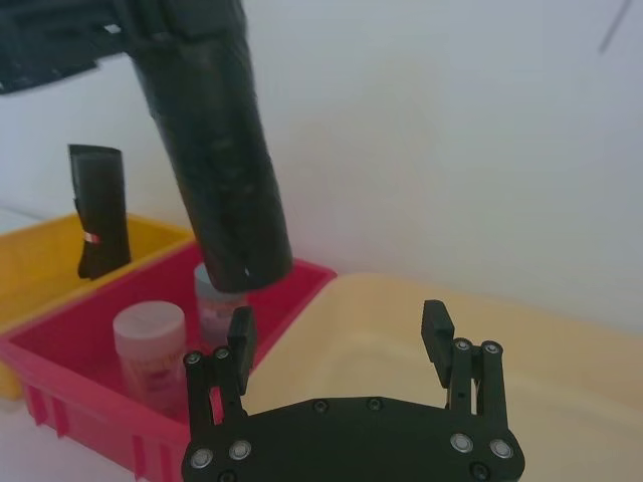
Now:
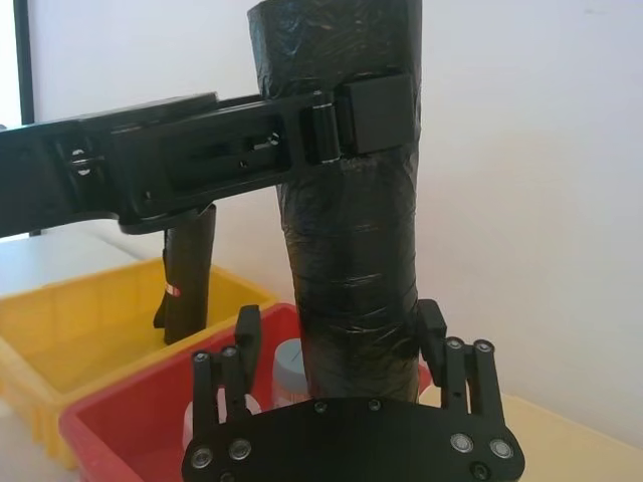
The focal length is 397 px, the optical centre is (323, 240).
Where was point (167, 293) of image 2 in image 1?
[86, 242]
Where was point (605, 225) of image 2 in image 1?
[457, 126]
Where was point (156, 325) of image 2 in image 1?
[81, 276]
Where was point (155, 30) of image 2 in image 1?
out of view
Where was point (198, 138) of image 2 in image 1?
[48, 22]
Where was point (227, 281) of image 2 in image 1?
[145, 225]
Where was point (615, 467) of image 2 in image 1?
[479, 319]
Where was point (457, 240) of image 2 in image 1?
[347, 157]
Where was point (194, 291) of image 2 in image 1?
[113, 236]
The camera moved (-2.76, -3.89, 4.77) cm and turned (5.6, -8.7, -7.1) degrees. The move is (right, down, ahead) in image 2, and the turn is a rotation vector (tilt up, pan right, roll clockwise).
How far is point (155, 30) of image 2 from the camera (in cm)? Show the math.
Same point in image 1: out of view, so can't triangulate
Depth: about 53.1 cm
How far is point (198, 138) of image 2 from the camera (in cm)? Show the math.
Same point in image 1: (48, 22)
Lens distortion: small
With the camera's turn undone = (48, 22) rotated by (-5.6, 8.7, 7.1) degrees = (162, 60)
Disparity in y = 60 - 138 = -78 px
Pixels from centre = 60 - 240 = -180 px
Depth = (focal length * move down - pixels from centre * move ahead) / disparity = (397 * (-3.89) - (-180) * 4.77) / (-78) = (-1544.33 - (-858.6)) / (-78) = -685.73 / (-78) = 8.8 cm
